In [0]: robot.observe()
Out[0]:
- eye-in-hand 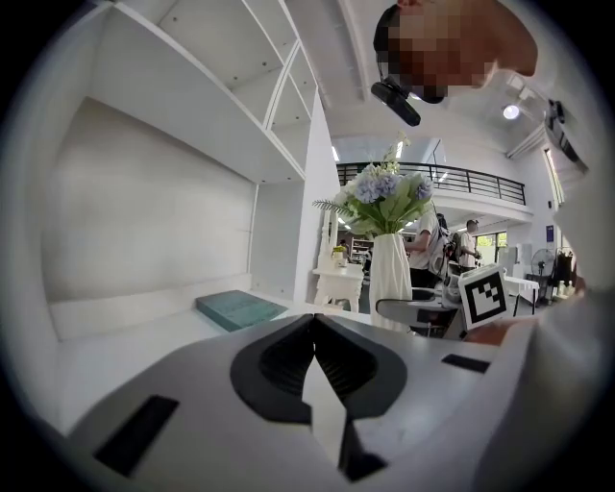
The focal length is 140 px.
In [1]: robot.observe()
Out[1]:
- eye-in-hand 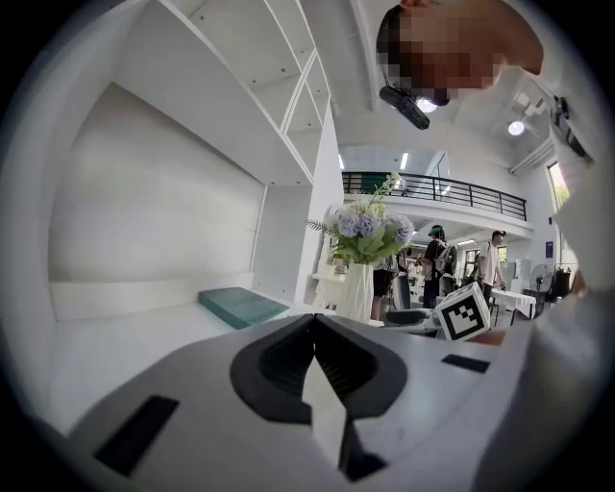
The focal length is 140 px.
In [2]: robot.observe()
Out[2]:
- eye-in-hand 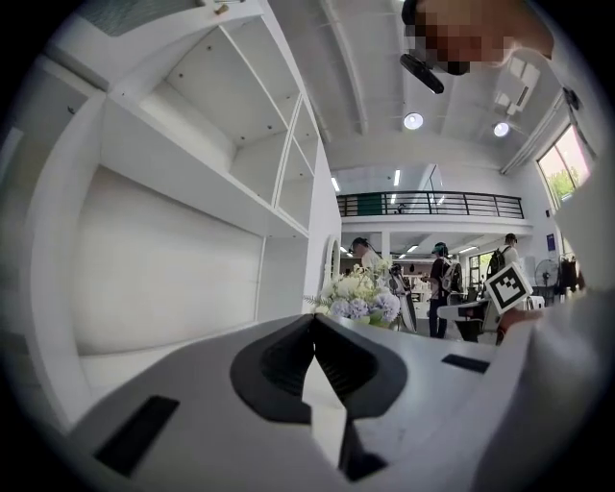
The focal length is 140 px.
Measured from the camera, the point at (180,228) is 31.9 cm away.
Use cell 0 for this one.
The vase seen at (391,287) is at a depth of 19.6 cm.
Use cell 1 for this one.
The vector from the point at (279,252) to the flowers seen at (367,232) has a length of 40.7 cm.
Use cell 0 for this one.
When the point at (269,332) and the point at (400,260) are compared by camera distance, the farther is the point at (400,260).
